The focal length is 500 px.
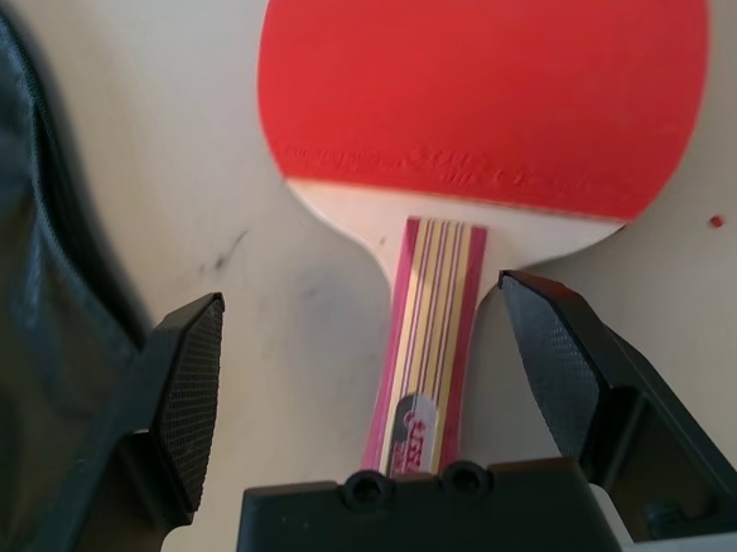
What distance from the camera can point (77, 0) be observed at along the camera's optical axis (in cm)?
19.2

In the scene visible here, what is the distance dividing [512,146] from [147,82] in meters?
0.138

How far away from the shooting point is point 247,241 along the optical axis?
182 millimetres

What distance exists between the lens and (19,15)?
0.193m

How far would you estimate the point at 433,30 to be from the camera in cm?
15.4

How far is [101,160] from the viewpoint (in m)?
0.187

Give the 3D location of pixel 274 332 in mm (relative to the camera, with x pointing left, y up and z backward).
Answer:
(34, -21, -181)

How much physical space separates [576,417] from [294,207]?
0.121 m

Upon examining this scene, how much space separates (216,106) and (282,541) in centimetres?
16.4

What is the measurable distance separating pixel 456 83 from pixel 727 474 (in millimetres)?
124

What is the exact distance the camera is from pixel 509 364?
17.7cm

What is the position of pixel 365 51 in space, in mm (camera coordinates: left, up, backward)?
(1, 71, -155)

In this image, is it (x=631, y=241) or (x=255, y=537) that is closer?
(x=255, y=537)

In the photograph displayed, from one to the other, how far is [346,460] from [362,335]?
4.4 cm

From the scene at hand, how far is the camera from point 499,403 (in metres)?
0.176

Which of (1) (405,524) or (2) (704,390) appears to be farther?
(2) (704,390)

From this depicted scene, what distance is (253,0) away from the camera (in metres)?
0.187

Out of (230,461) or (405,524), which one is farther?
(230,461)

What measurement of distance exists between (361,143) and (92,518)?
0.124 meters

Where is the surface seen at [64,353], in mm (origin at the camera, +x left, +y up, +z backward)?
(111, -28, -179)

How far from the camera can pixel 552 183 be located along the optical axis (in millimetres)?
163
